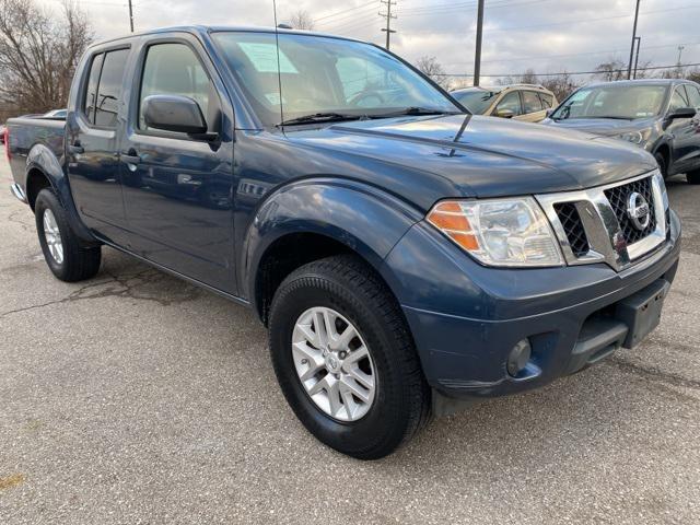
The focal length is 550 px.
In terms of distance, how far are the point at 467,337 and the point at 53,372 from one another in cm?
248

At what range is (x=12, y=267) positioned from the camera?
17.0 ft

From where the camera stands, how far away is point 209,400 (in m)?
2.81

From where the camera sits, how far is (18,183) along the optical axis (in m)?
5.14

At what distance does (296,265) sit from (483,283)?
1075mm

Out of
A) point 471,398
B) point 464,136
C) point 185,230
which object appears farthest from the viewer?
point 185,230

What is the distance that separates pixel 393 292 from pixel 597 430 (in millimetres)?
1257

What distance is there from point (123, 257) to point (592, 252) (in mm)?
4660

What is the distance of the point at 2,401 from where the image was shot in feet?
9.27

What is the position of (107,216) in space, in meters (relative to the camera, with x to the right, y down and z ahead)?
(-1.62, -0.31, 3.70)

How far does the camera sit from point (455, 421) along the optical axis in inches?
101

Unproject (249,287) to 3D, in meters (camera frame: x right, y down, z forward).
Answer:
(-0.48, 0.12, 2.64)

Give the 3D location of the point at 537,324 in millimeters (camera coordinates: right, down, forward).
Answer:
(611, 201, 1806)

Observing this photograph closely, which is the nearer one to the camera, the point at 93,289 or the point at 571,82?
the point at 93,289

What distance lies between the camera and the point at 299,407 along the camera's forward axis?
2.48 metres

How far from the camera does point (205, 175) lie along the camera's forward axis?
2744mm

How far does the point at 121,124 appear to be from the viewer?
342cm

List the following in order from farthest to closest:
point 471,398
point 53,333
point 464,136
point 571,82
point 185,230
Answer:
point 571,82, point 53,333, point 185,230, point 464,136, point 471,398

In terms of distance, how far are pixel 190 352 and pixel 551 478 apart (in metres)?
2.13

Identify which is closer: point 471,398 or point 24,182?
point 471,398

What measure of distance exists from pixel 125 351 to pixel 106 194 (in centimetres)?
104

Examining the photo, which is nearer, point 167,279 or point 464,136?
point 464,136

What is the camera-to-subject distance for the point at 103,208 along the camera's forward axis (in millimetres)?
3725
